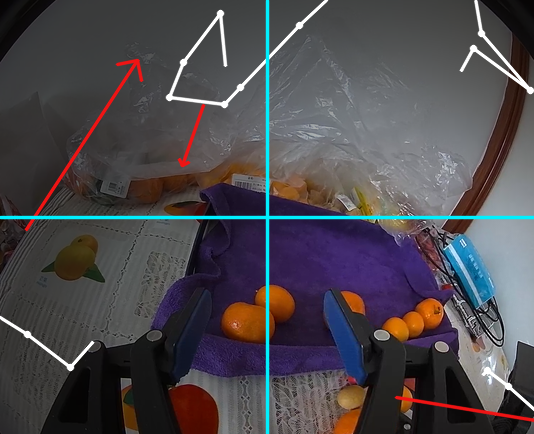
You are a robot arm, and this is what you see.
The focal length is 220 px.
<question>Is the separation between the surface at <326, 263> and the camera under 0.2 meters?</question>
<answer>No.</answer>
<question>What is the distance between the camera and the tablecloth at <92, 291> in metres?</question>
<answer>0.151</answer>
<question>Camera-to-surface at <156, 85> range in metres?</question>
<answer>0.164</answer>
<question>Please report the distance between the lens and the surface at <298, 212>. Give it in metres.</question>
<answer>0.309</answer>
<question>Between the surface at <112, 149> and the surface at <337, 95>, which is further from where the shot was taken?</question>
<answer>surface at <112, 149></answer>
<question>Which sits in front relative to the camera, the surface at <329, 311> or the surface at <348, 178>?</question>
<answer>surface at <329, 311></answer>
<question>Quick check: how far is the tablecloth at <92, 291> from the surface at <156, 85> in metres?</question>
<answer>0.206</answer>
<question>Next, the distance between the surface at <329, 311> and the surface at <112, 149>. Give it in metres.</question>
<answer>0.261</answer>
